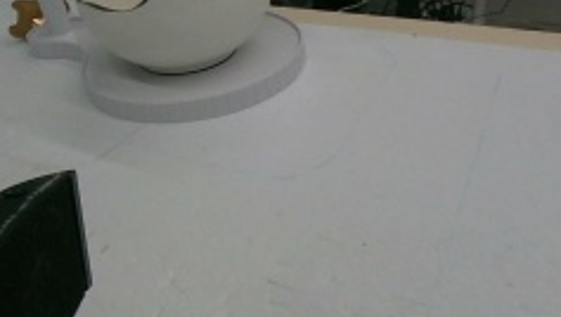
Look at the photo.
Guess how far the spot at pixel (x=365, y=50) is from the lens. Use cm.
39.5 cm.
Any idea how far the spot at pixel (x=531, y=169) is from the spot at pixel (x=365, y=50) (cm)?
16.8 cm.
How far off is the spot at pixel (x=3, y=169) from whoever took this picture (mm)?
309 mm.
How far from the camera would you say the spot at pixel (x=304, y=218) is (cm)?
25.0 cm.
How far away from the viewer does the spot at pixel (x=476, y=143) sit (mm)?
288 mm.
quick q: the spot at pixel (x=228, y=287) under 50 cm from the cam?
Yes.
